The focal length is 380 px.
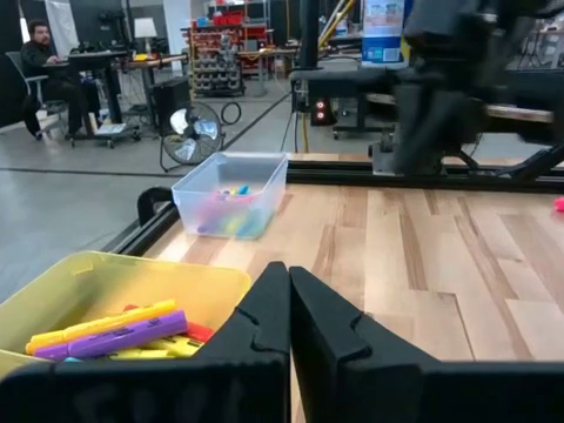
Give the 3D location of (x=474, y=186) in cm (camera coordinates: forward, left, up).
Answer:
(61.4, -29.9, 4.0)

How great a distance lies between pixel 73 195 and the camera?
2.836 metres

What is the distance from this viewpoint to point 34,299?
0.308 meters

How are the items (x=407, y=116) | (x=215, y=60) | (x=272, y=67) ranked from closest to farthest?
(x=407, y=116) < (x=215, y=60) < (x=272, y=67)

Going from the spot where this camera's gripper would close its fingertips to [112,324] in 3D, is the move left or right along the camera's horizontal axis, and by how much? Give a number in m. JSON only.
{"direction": "left", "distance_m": 0.145}

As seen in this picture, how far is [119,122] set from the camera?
403.0 cm

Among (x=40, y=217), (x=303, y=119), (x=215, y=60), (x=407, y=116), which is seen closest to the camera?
(x=407, y=116)

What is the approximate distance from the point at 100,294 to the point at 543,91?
41.4 centimetres

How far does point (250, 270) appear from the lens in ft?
1.428

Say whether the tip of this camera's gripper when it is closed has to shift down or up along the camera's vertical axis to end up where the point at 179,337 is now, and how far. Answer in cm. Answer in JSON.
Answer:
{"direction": "down", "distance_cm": 8.6}

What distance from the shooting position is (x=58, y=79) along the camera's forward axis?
12.193 feet

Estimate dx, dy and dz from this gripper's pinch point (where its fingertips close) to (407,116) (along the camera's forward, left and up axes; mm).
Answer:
(240, -109, 105)

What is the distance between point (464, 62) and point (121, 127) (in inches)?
163.58

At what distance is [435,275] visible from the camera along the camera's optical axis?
0.416m

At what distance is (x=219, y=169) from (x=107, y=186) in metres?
2.679

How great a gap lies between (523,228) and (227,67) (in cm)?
486.1

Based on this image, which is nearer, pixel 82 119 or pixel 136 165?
pixel 136 165

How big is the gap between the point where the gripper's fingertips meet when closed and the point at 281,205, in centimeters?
48.4

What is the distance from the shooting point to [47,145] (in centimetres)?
410.6

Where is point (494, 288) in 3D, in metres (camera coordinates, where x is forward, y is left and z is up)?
(0.393, -0.212, -0.077)

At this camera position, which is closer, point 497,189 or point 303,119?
point 497,189

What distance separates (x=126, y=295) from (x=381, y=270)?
270mm

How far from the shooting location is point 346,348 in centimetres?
6.3

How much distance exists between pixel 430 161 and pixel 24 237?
261.3 cm

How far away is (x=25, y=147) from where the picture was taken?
158.19 inches

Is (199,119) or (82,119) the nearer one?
(199,119)

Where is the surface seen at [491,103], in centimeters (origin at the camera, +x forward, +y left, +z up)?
(32.4, -17.2, 8.9)
